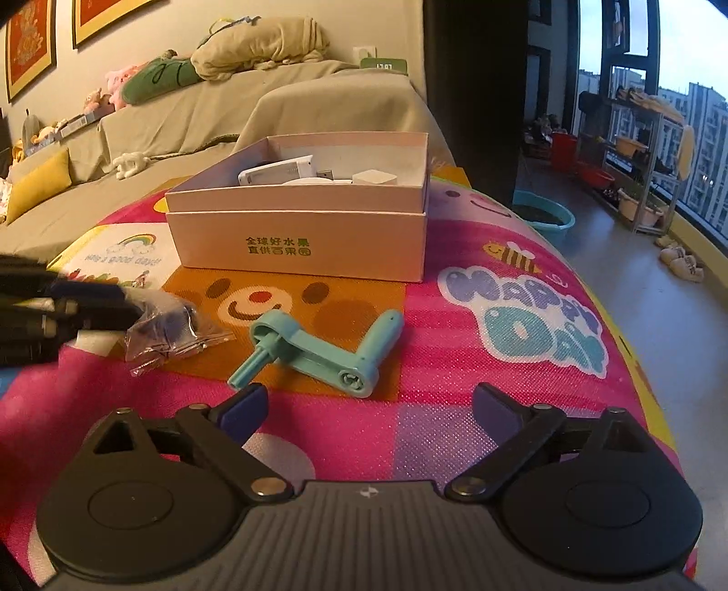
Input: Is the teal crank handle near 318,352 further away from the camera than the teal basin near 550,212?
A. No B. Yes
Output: A.
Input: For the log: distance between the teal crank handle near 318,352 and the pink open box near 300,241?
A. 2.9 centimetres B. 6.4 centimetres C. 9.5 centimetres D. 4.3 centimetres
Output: C.
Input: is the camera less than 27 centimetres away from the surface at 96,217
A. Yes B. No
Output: B.
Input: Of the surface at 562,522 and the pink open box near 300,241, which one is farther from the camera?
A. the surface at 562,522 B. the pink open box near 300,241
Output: B.
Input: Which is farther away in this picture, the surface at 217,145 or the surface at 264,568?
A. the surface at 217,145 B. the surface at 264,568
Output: A.
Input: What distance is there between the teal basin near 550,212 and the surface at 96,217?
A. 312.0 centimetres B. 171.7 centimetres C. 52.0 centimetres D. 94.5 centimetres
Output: B.
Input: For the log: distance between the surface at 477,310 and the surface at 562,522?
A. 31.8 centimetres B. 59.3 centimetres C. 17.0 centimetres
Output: C.
